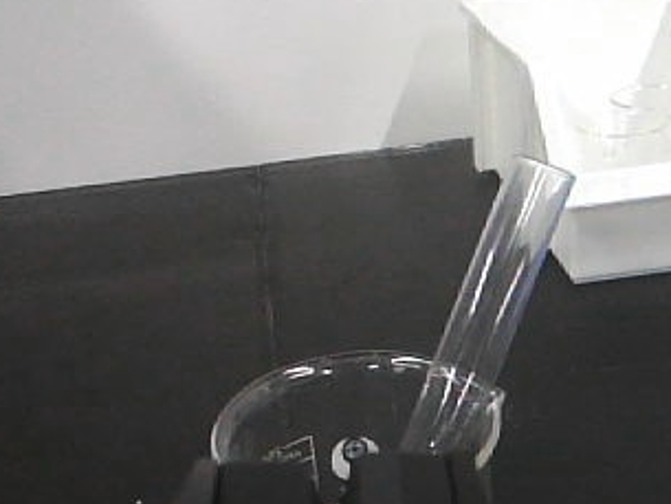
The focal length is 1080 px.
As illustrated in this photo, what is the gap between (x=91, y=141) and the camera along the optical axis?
0.789 meters

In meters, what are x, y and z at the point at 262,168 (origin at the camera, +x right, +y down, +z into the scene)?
(-0.052, -0.061, 0.795)

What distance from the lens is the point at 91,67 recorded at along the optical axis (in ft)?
2.521

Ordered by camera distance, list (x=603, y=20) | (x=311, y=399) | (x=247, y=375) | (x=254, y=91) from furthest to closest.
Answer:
(x=254, y=91) → (x=603, y=20) → (x=247, y=375) → (x=311, y=399)

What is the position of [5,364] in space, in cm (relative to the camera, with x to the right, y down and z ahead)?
(-16.7, 5.7, 55.4)

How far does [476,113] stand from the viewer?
737 millimetres

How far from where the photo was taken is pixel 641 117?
0.714m

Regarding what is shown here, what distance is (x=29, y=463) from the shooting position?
1.534ft

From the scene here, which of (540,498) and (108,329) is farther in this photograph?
(108,329)

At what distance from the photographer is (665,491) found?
40.7 cm

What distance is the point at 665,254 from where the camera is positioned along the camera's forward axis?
1.850ft

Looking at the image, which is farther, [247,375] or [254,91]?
[254,91]

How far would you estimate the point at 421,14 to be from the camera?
0.775m

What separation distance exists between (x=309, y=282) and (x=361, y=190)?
0.466 feet

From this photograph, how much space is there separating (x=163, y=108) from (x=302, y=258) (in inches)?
8.23

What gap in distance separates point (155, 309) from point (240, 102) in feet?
0.791

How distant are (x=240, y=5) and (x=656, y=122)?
0.293 metres

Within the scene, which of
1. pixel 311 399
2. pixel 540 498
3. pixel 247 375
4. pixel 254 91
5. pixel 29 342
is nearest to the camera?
pixel 311 399

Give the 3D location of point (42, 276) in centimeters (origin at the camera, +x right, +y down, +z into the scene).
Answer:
(-17.4, 1.5, 65.1)

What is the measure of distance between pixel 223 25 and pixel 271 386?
49.2cm

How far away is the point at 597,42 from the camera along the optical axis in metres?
0.725

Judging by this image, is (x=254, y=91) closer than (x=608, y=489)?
No

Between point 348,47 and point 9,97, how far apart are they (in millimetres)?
243
